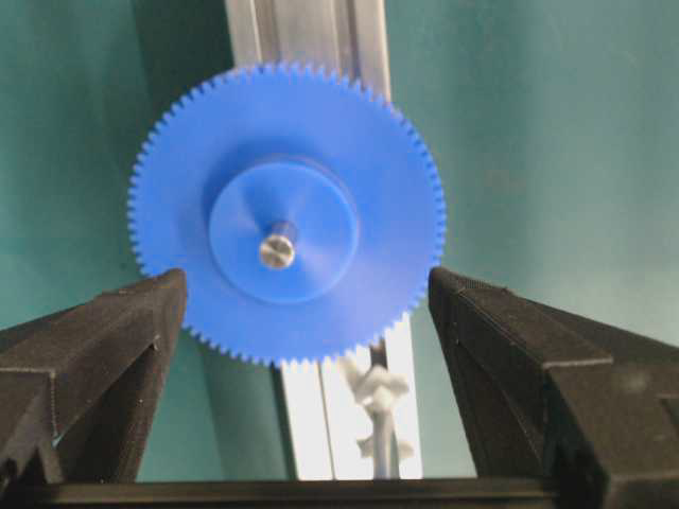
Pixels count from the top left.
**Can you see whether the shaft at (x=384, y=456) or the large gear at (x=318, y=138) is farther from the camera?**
The farther one is the shaft.

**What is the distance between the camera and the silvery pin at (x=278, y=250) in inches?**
That's 9.2 inches.

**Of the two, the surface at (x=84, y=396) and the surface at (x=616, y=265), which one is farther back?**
The farther one is the surface at (x=616, y=265).

